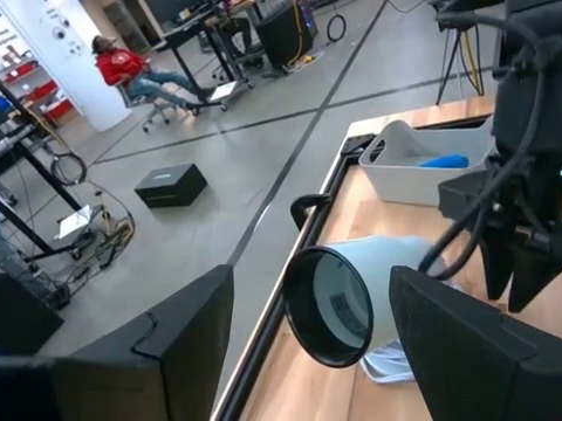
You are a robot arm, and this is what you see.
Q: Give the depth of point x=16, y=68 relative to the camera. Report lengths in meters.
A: 4.453 meters
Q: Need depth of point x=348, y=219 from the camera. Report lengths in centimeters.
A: 65.8 centimeters
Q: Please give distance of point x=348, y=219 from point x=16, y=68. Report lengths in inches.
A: 208.2 inches
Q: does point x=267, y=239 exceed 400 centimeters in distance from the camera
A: no
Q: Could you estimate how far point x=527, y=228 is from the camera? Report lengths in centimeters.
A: 30.8 centimeters
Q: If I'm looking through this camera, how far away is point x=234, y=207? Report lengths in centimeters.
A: 256.2 centimeters
